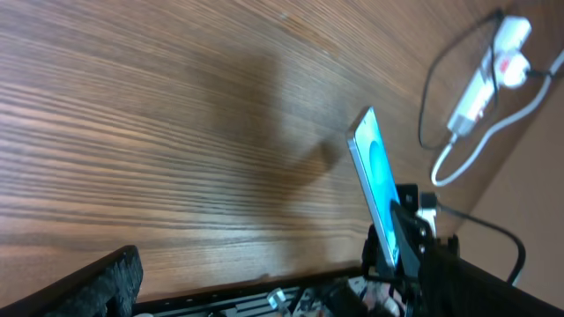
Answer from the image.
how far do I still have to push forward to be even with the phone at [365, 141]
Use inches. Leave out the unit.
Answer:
6.1
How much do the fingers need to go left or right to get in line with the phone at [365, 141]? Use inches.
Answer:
2.8 to the right
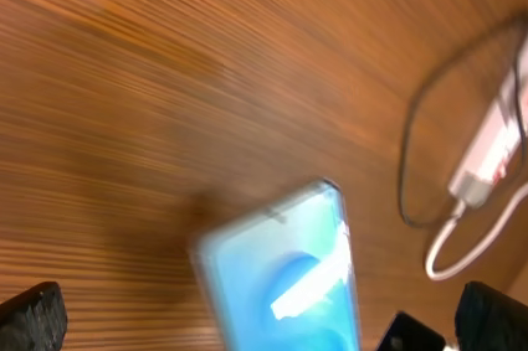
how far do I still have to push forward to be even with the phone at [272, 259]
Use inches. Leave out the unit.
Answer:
2.4
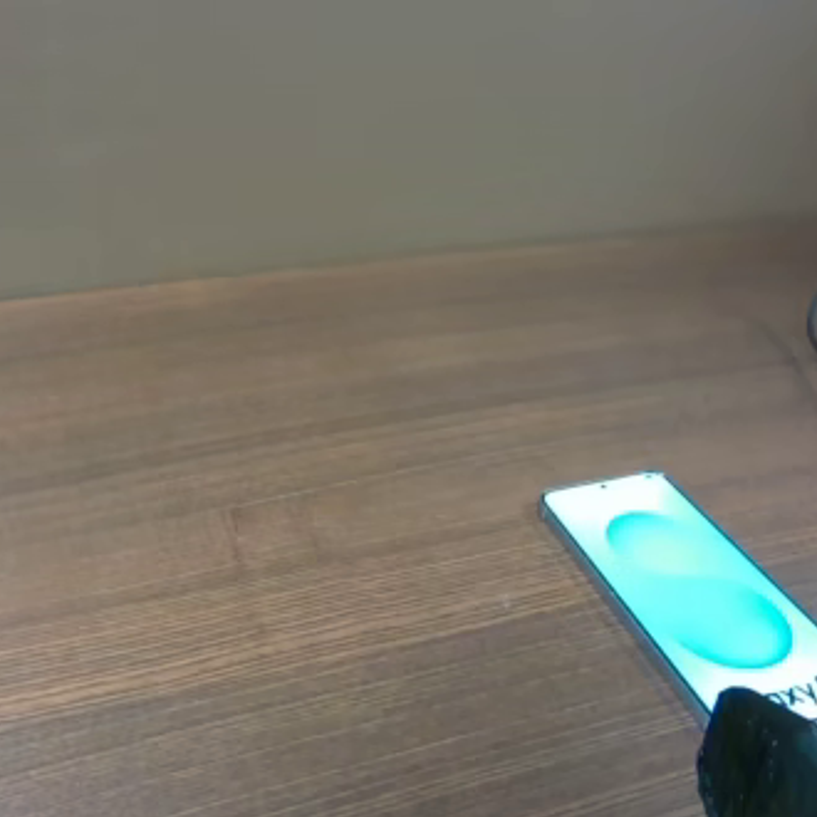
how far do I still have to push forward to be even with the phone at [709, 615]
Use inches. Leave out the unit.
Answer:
7.5
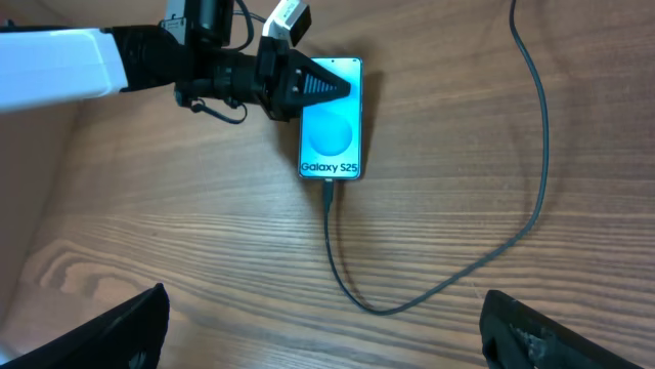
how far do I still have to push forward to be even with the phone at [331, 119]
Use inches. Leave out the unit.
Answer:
12.3
